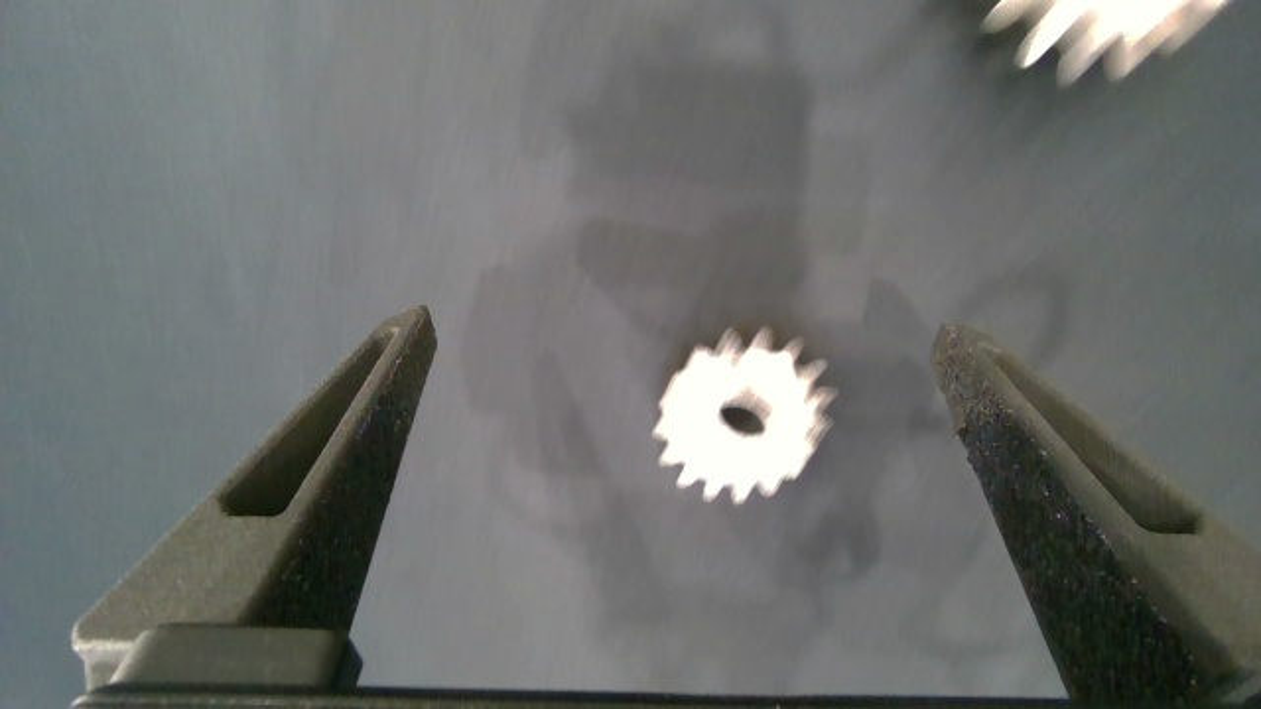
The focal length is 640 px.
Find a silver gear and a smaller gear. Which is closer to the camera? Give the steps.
Silver gear: at (1118, 30), depth ≈ 12.3 cm
Smaller gear: at (741, 426), depth ≈ 16.9 cm
Comparison: 12.3 < 16.9
Closer to the camera: silver gear
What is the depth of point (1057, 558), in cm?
8.6
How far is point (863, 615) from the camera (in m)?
0.21
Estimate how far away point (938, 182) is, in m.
0.16
